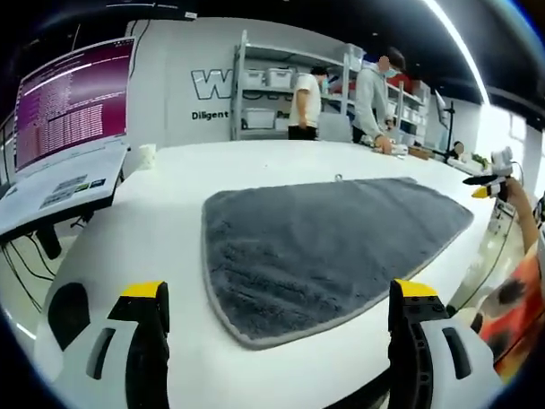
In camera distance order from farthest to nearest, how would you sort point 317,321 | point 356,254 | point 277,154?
1. point 277,154
2. point 356,254
3. point 317,321

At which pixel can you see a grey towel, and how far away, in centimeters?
[328,246], 25.7 centimeters

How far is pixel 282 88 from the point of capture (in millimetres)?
1975

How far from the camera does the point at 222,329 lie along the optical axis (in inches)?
5.68

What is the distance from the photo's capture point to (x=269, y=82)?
195.3cm

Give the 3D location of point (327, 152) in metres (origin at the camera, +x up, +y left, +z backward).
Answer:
(0.258, -0.276, -0.901)

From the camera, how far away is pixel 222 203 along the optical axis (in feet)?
1.164

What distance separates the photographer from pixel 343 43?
235.9 cm

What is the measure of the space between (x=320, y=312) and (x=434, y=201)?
530mm

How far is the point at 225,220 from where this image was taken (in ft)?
0.993

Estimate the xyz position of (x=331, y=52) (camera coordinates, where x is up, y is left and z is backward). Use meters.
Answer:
(2.667, -1.011, -2.425)

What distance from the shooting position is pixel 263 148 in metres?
0.919

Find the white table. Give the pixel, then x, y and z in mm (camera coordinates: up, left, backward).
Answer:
(166, 219), at (-27, 191, -303)

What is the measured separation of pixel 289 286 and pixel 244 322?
0.064 m

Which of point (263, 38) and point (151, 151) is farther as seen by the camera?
point (263, 38)

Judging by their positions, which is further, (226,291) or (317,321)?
(226,291)

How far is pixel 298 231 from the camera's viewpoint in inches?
11.31

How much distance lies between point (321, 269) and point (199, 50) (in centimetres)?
295.5

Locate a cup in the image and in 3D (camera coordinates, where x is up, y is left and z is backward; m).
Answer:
(147,156), at (0.166, 0.444, -0.551)

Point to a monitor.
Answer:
(68, 102)

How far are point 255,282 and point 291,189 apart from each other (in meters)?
0.272
